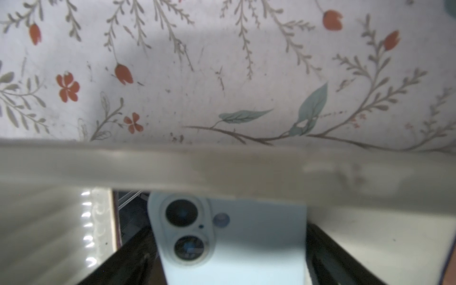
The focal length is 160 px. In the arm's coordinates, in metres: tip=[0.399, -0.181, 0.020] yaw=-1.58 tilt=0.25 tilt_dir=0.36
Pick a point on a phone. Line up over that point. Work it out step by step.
Phone: pixel (225, 241)
Going straight down, the gripper lands at: (227, 232)
Error right in the picture ≈ 0.000 m
Error up in the picture ≈ 0.009 m, after correcting for the viewing angle (in raw pixels, the point is below the landing spot)
Picture right, in the arm's axes = (cos(yaw), sin(yaw)) = (cos(-1.58), sin(-1.58)) = (-0.009, -1.000)
Picture up, in the arm's axes = (-sin(yaw), cos(yaw)) = (1.000, -0.009)
Move = error right × picture right + error up × picture up = 0.000 × (-0.009, -1.000) + 0.009 × (1.000, -0.009) = (0.009, 0.000) m
Target = tip + move = (0.399, -0.181) + (0.009, 0.000) = (0.408, -0.181) m
Distance to move = √(0.009² + 0.000²) = 0.009 m
Lined up to begin with (within 0.02 m)? 0.009 < 0.02, so yes
